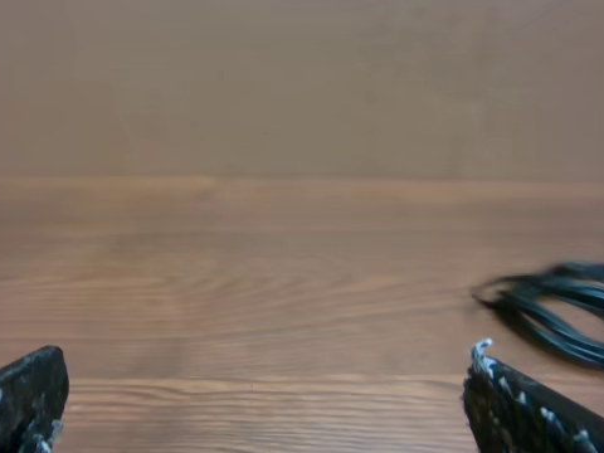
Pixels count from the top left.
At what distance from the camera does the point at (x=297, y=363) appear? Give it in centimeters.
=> 31.2 cm
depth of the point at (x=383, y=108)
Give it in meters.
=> 0.594 m
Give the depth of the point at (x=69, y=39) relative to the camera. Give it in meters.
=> 0.508 m
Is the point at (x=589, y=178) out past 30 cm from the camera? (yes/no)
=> yes
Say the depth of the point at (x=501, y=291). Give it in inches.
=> 15.2 in
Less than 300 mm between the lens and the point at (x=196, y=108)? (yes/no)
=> no
